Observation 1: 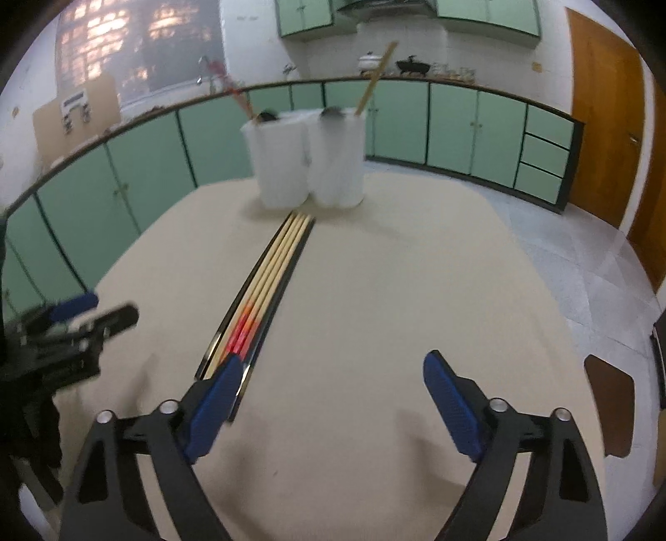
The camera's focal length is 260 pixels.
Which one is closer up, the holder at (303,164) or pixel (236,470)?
Pretty sure it's pixel (236,470).
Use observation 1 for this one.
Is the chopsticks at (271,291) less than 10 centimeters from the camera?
No
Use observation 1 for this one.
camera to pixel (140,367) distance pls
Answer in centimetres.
Looks like 16.3 centimeters.
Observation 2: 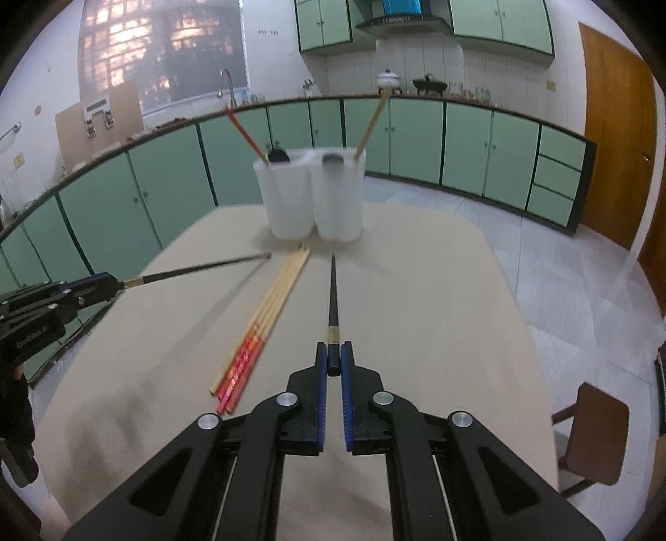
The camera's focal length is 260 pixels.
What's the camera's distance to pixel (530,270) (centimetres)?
Roughly 104.9 centimeters.
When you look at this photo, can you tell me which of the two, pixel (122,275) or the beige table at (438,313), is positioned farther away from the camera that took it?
Looks like pixel (122,275).
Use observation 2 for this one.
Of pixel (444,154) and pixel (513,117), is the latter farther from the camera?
No
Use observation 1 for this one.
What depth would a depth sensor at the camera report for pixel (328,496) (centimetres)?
10.0 centimeters from the camera.
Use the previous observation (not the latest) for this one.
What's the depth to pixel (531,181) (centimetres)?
133.8 centimeters or so.
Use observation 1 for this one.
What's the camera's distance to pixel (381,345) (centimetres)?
Maybe 17.1 centimeters.
